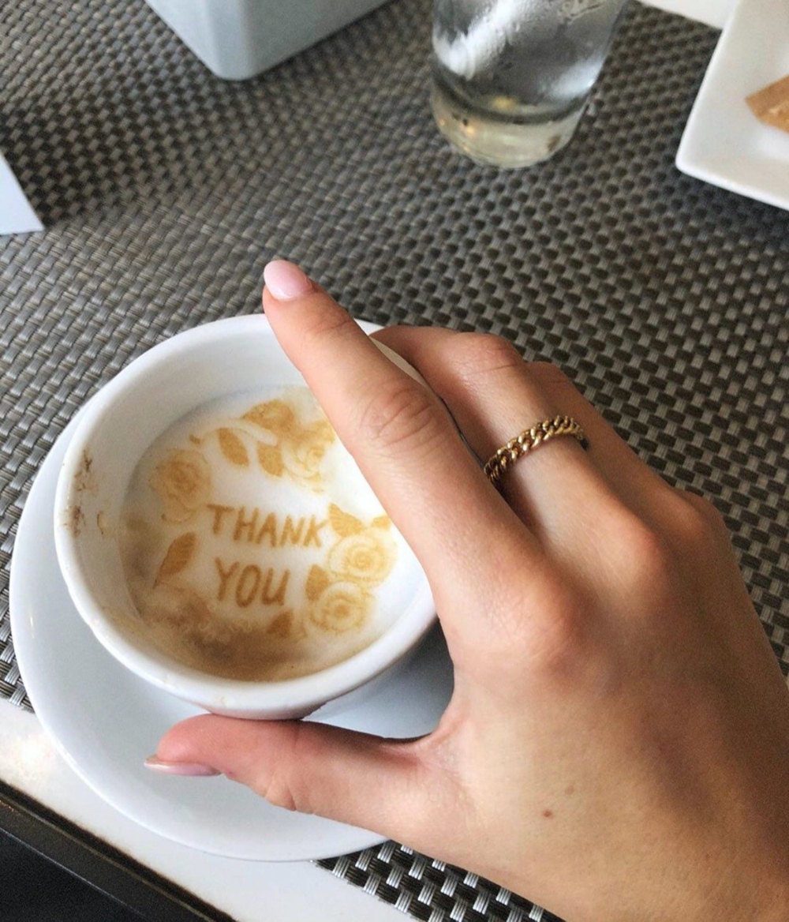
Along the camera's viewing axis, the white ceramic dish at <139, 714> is 309 mm out.
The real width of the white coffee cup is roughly 98 mm.
